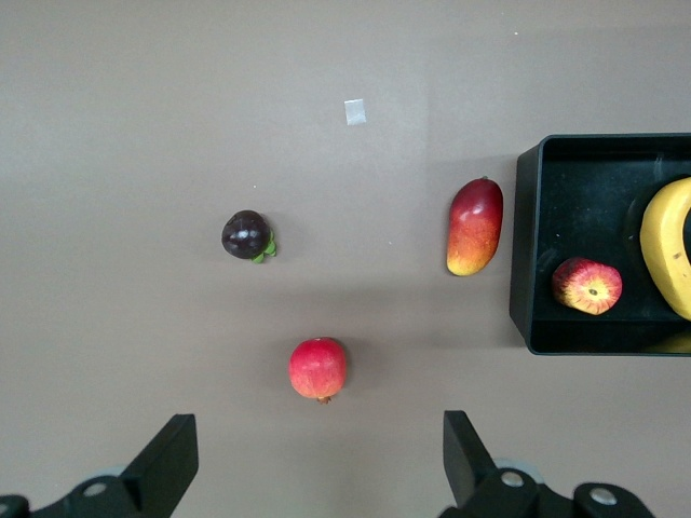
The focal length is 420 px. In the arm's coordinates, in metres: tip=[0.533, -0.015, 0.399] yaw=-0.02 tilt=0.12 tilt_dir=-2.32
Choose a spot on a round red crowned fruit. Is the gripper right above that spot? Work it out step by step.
Round red crowned fruit: at (316, 368)
Where the gripper would land: (365, 256)
Gap right in the picture ≈ -0.059 m
Gap up in the picture ≈ -0.133 m
Picture right, in the arm's axes = (cos(yaw), sin(yaw)) = (cos(-0.02), sin(-0.02)) = (1.000, -0.020)
Picture up, in the arm's axes = (-sin(yaw), cos(yaw)) = (0.020, 1.000)
Move = gap right * picture right + gap up * picture up = -0.059 * (1.000, -0.020) + (-0.133) * (0.020, 1.000) = (-0.062, -0.132) m
Goal = tip + move = (0.533, -0.015) + (-0.062, -0.132) = (0.471, -0.147) m
Length of the move = sqrt((-0.062)^2 + (-0.132)^2) = 0.146 m
Lined up (within 0.02 m)? 0.146 >= 0.02, so no
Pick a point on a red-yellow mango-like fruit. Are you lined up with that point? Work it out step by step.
Red-yellow mango-like fruit: at (476, 225)
Where the gripper would land: (365, 256)
Gap right in the picture ≈ 0.134 m
Gap up in the picture ≈ 0.045 m
Picture right, in the arm's axes = (cos(yaw), sin(yaw)) = (cos(-0.02), sin(-0.02)) = (1.000, -0.020)
Picture up, in the arm's axes = (-sin(yaw), cos(yaw)) = (0.020, 1.000)
Move = gap right * picture right + gap up * picture up = 0.134 * (1.000, -0.020) + 0.045 * (0.020, 1.000) = (0.135, 0.042) m
Goal = tip + move = (0.533, -0.015) + (0.135, 0.042) = (0.668, 0.027) m
Length of the move = sqrt(0.135^2 + 0.042^2) = 0.141 m
Lined up (within 0.02 m)? 0.141 >= 0.02, so no
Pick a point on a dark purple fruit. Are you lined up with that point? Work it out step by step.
Dark purple fruit: at (247, 233)
Where the gripper would land: (365, 256)
Gap right in the picture ≈ -0.142 m
Gap up in the picture ≈ 0.037 m
Picture right, in the arm's axes = (cos(yaw), sin(yaw)) = (cos(-0.02), sin(-0.02)) = (1.000, -0.020)
Picture up, in the arm's axes = (-sin(yaw), cos(yaw)) = (0.020, 1.000)
Move = gap right * picture right + gap up * picture up = -0.142 * (1.000, -0.020) + 0.037 * (0.020, 1.000) = (-0.141, 0.040) m
Goal = tip + move = (0.533, -0.015) + (-0.141, 0.040) = (0.392, 0.025) m
Length of the move = sqrt((-0.141)^2 + 0.040^2) = 0.147 m
Lined up (within 0.02 m)? 0.147 >= 0.02, so no
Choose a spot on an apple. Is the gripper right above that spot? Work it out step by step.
Apple: at (587, 286)
Where the gripper would land: (365, 256)
Gap right in the picture ≈ 0.264 m
Gap up in the picture ≈ -0.028 m
Picture right, in the arm's axes = (cos(yaw), sin(yaw)) = (cos(-0.02), sin(-0.02)) = (1.000, -0.020)
Picture up, in the arm's axes = (-sin(yaw), cos(yaw)) = (0.020, 1.000)
Move = gap right * picture right + gap up * picture up = 0.264 * (1.000, -0.020) + (-0.028) * (0.020, 1.000) = (0.263, -0.033) m
Goal = tip + move = (0.533, -0.015) + (0.263, -0.033) = (0.796, -0.048) m
Length of the move = sqrt(0.263^2 + (-0.033)^2) = 0.265 m
Lined up (within 0.02 m)? 0.265 >= 0.02, so no
